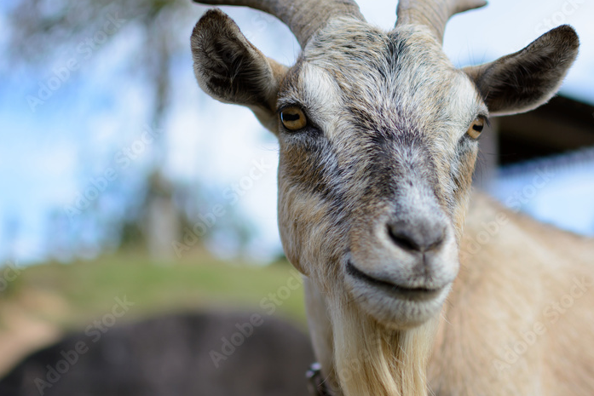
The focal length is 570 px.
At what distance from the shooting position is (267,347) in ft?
27.8

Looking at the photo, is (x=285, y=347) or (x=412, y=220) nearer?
(x=412, y=220)

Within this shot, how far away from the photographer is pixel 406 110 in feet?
8.18

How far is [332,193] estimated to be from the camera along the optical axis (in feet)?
7.95

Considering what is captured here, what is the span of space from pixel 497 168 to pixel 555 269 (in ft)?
48.6

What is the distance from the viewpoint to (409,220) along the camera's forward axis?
6.62 ft

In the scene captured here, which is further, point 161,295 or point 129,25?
point 129,25

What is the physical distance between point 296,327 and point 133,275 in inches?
252

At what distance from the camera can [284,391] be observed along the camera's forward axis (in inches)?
325

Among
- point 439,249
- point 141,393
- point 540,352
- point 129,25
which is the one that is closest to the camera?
point 439,249

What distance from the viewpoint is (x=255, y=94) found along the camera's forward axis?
117 inches

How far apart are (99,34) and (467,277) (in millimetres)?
17849

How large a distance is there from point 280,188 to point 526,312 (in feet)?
5.00

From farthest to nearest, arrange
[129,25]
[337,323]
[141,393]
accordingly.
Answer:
[129,25] → [141,393] → [337,323]

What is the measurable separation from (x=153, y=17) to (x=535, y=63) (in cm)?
1870

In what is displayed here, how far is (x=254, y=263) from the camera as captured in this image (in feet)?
53.1

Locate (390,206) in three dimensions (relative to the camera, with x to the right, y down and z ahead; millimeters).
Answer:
(349, 32, 2109)

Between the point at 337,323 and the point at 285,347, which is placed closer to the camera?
the point at 337,323

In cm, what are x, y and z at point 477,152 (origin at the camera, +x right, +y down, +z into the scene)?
(92, -23, 288)

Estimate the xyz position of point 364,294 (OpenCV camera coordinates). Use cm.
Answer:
(25, 36, 213)

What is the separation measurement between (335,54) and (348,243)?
99 cm

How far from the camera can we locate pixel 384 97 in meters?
2.52

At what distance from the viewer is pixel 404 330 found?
231cm
